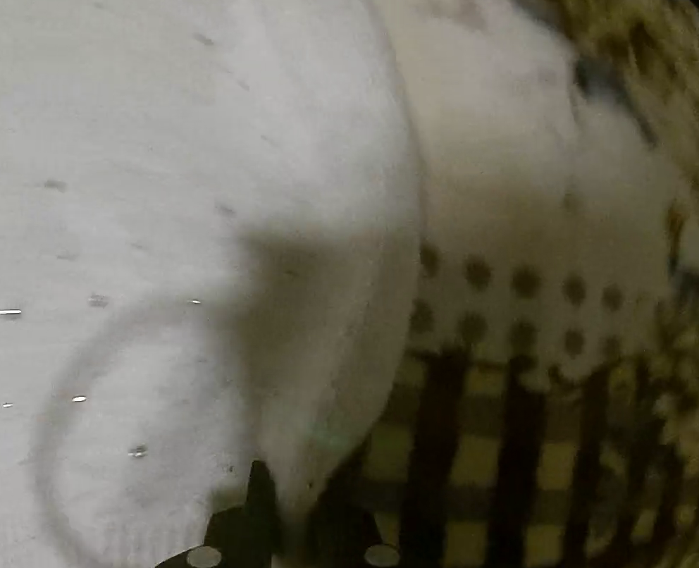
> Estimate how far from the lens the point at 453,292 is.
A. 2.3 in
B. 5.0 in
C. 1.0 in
B.
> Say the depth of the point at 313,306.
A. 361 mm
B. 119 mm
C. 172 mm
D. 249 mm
B.
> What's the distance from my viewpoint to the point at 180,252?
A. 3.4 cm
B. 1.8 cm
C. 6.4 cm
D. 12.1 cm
D.
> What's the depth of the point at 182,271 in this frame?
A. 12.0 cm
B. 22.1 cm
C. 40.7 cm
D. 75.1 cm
A.
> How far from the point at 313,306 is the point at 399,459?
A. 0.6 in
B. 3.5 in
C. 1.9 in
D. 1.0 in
C.
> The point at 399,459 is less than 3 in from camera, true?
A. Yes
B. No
B.
